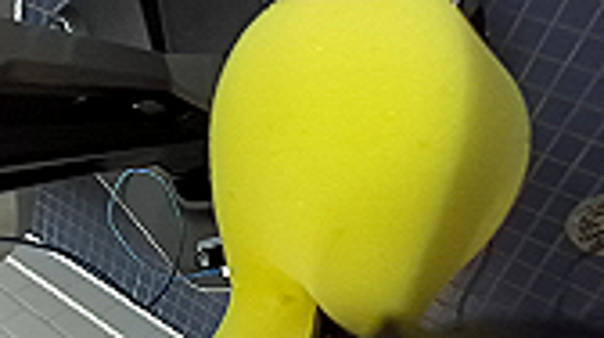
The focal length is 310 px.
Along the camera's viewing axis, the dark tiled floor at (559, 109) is 0.563 metres out.
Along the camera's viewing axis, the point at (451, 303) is 0.696 metres out.
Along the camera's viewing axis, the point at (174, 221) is 0.491 metres out.
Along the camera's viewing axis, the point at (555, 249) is 0.609 metres out.
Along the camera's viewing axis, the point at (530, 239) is 0.618 metres out.
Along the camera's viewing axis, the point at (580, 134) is 0.561 metres out.
